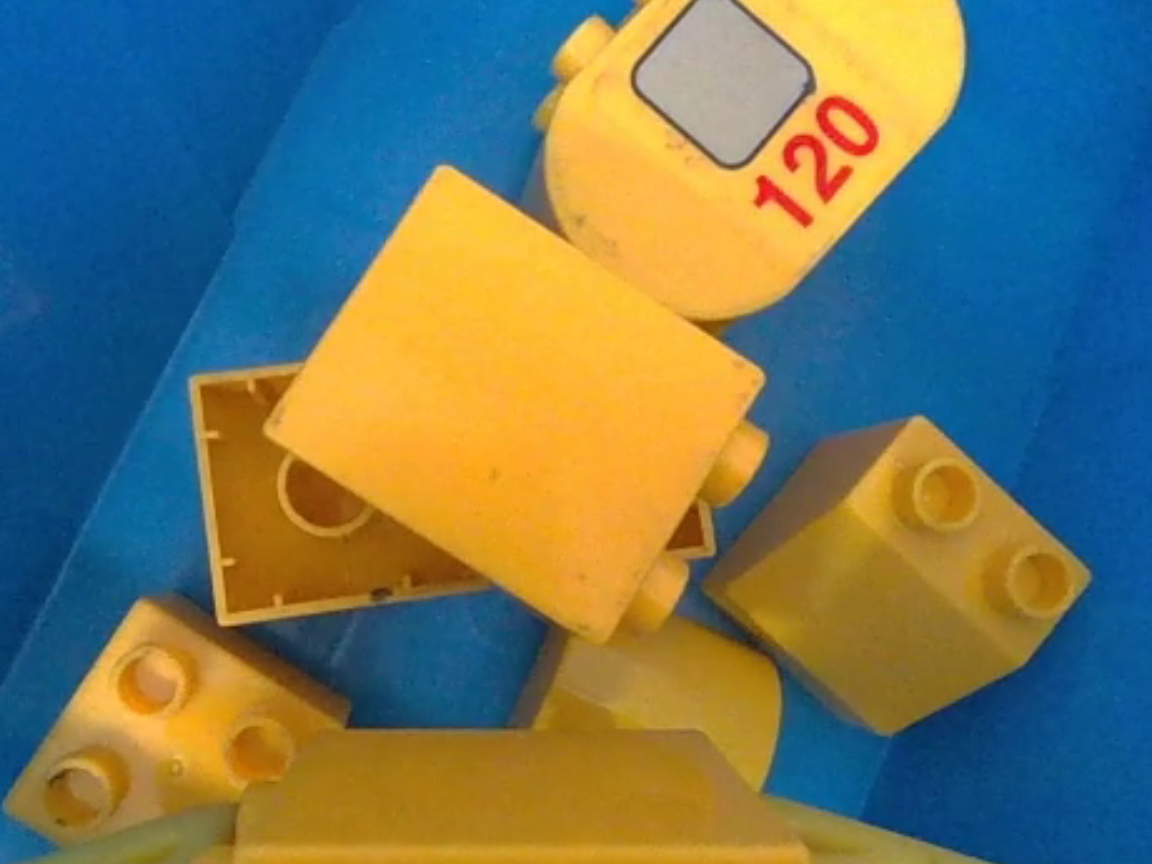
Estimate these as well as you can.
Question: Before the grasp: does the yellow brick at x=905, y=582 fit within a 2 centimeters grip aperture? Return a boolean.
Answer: False

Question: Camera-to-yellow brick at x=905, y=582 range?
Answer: 12.3 centimeters.

